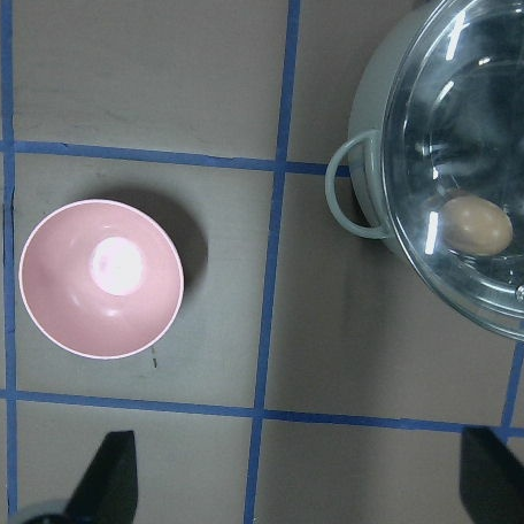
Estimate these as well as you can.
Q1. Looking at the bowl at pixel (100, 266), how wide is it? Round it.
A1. approximately 13 cm

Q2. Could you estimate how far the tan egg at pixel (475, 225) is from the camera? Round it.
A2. approximately 40 cm

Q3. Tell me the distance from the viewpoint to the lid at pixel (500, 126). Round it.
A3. approximately 41 cm

